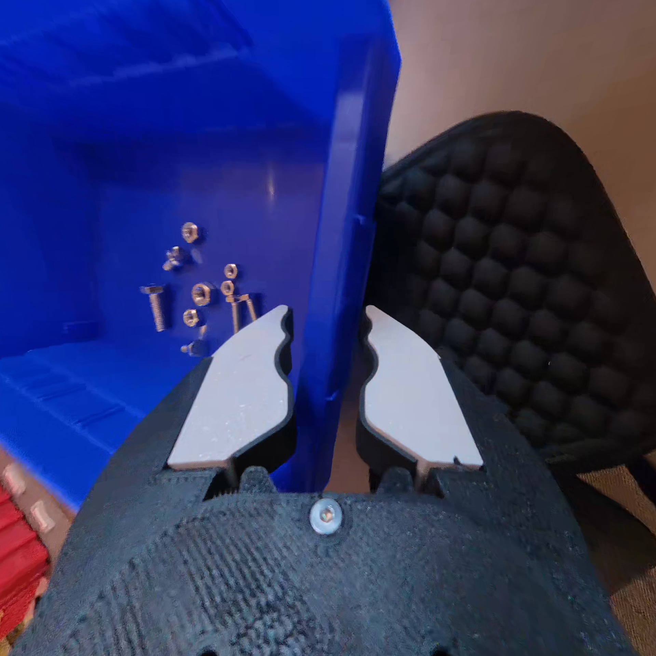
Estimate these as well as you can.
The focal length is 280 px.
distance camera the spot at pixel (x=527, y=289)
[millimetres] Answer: 128 mm
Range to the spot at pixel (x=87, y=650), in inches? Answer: 1.4 in
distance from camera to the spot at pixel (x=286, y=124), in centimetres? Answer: 15.9 cm
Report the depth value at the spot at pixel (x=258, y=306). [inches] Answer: 7.5 in
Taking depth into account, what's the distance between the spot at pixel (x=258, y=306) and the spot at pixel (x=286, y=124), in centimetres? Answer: 11.0 cm
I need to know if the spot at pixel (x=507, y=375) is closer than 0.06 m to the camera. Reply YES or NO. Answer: NO
